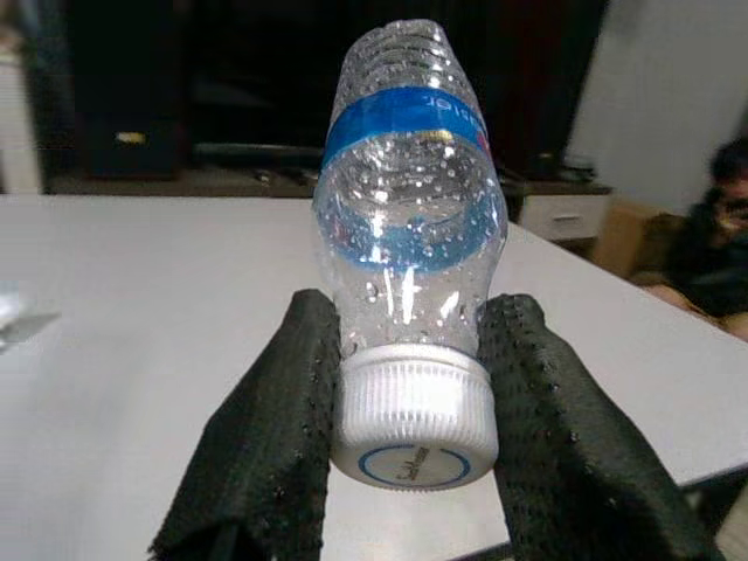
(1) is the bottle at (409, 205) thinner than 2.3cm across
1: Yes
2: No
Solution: 2
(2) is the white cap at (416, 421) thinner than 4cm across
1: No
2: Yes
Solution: 2
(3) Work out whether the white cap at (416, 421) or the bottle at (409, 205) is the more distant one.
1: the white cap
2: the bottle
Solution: 2
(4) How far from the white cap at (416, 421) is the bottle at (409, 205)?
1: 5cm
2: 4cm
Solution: 1
